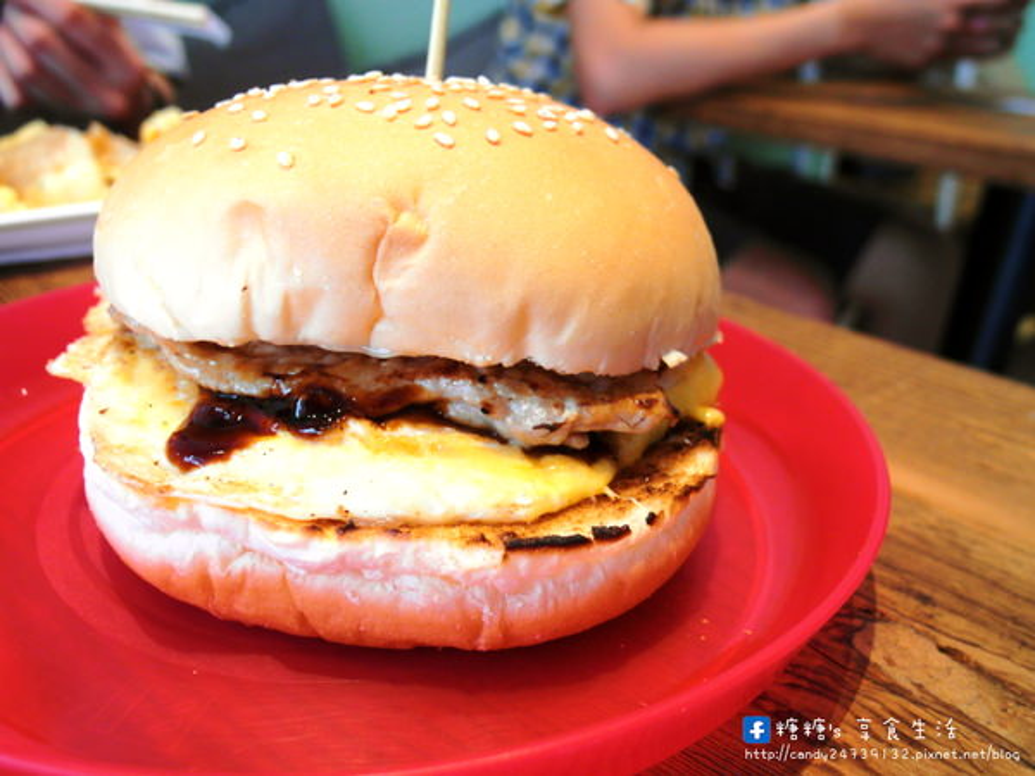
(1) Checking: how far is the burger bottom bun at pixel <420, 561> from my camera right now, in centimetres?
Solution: Its depth is about 20.1 cm.
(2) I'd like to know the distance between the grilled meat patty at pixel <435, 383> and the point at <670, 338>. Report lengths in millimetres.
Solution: Best guess: 44 mm.
